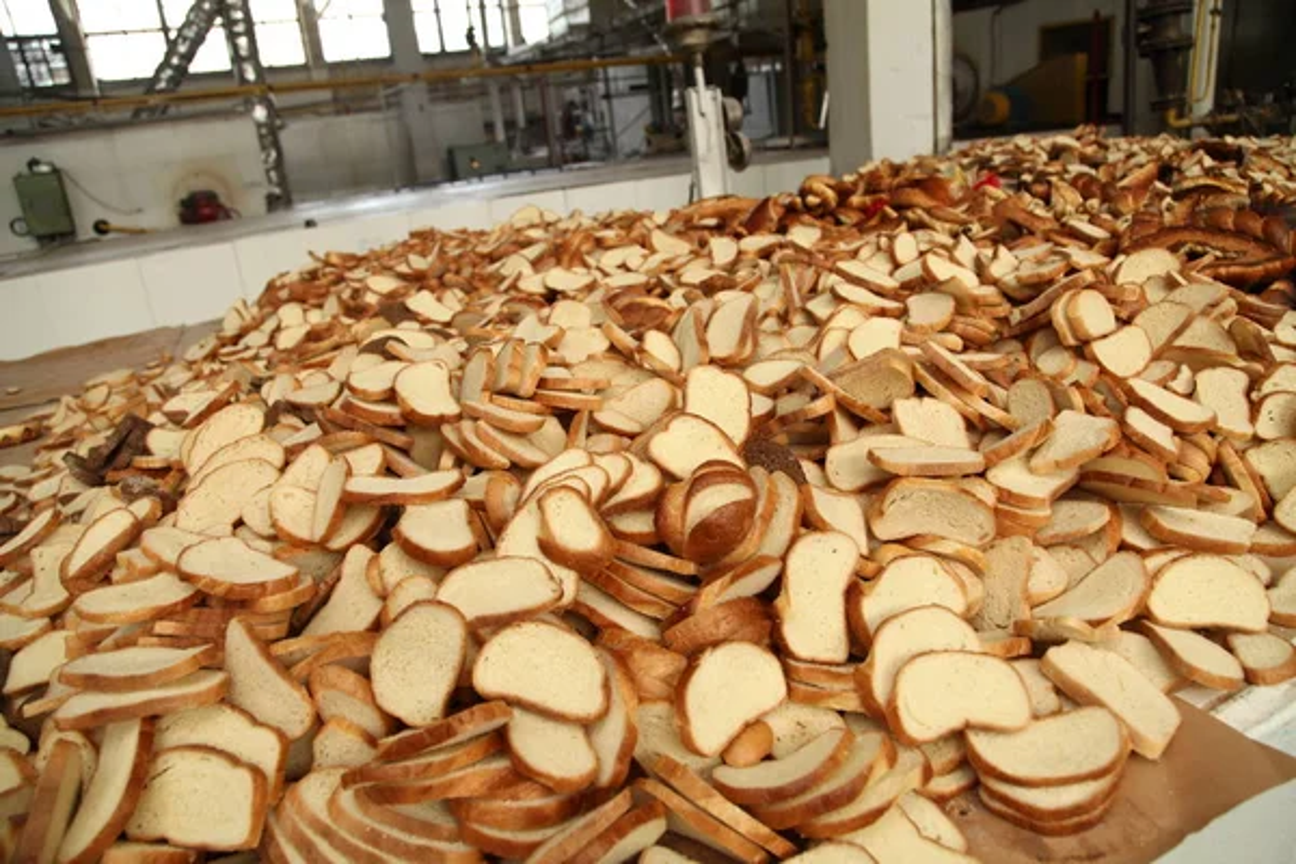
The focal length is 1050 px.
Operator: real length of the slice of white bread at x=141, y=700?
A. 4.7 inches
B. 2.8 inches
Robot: A. 4.7 inches
